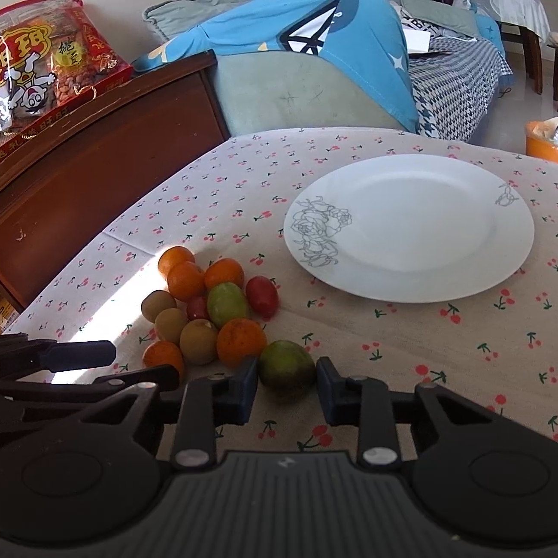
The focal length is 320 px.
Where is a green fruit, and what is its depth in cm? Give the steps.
Pixel: (286, 372)
Endpoints: (264, 349), (308, 390)
Apparent size = √((308 - 264)² + (390 - 349)²) = 60 px
Real size ≈ 3.1 cm
Distance from the camera = focal length × real size / apparent size = 320 × 3.1 / 60 = 16.5 cm
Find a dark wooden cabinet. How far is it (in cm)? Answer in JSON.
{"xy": [88, 172], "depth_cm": 35.6}
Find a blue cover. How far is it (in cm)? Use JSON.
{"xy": [365, 50], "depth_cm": 29.8}
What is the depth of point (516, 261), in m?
0.166
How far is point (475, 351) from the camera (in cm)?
15.3
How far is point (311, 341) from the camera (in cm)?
19.0
